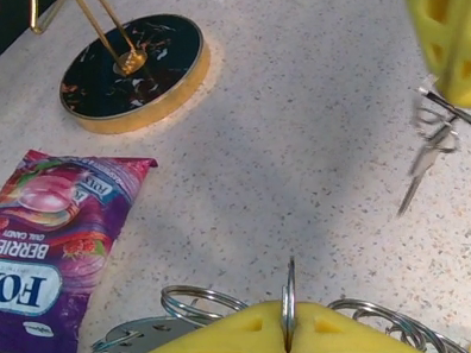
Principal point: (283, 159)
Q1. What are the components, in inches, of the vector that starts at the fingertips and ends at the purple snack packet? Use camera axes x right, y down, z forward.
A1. -7.4, 2.3, 8.9

